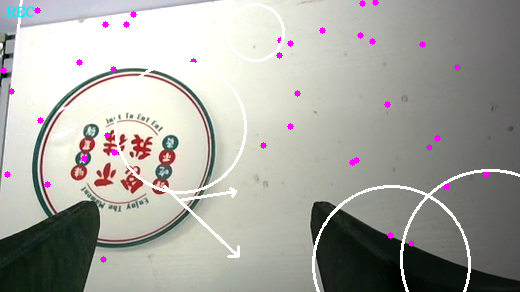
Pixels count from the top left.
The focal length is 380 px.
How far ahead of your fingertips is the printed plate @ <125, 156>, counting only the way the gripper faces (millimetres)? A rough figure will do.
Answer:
191 mm.
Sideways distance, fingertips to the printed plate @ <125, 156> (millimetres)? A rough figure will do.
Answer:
Left 95 mm.
